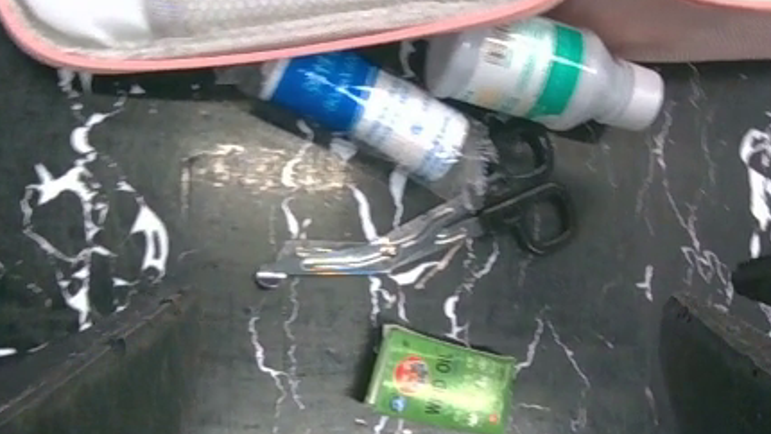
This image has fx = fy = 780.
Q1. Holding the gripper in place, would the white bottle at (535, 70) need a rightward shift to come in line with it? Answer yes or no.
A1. no

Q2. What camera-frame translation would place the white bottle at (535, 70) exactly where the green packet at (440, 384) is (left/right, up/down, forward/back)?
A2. left by 3.8 cm, down by 12.7 cm, back by 0.2 cm

